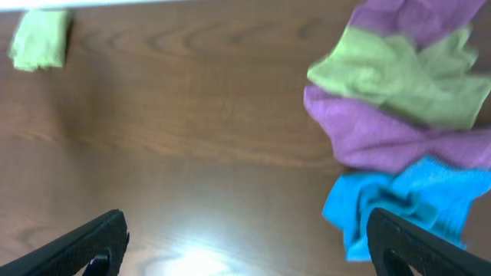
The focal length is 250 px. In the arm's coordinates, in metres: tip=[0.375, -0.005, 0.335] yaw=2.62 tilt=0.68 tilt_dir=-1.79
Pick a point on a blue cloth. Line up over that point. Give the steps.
Blue cloth: pixel (428, 195)
Going straight down, the gripper lands at: (292, 200)
Error right in the image ~ 0.188 m
Error up in the image ~ 0.011 m
Image right, in the arm's axes = (cos(yaw), sin(yaw)) = (cos(2.62), sin(2.62)) = (-0.867, 0.498)
Image up, in the arm's axes = (-sin(yaw), cos(yaw)) = (-0.498, -0.867)
Move = error right * image right + error up * image up = 0.188 * (-0.867, 0.498) + 0.011 * (-0.498, -0.867) = (-0.168, 0.084) m
New position = tip + move = (0.375, -0.005) + (-0.168, 0.084) = (0.207, 0.079) m
Distance to move = sqrt((-0.168)**2 + 0.084**2) = 0.188 m
Lined up before the move (within 0.02 m)? 0.188 >= 0.02, so no
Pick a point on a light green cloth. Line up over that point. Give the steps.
Light green cloth: pixel (420, 85)
Going straight down, the gripper lands at: (292, 200)
Error right in the image ~ 0.192 m
Error up in the image ~ 0.166 m
Image right, in the arm's axes = (cos(yaw), sin(yaw)) = (cos(2.62), sin(2.62)) = (-0.867, 0.498)
Image up, in the arm's axes = (-sin(yaw), cos(yaw)) = (-0.498, -0.867)
Move = error right * image right + error up * image up = 0.192 * (-0.867, 0.498) + 0.166 * (-0.498, -0.867) = (-0.249, -0.048) m
New position = tip + move = (0.375, -0.005) + (-0.249, -0.048) = (0.126, -0.053) m
Distance to move = sqrt((-0.249)**2 + (-0.048)**2) = 0.254 m
Lined up before the move (within 0.02 m)? 0.254 >= 0.02, so no
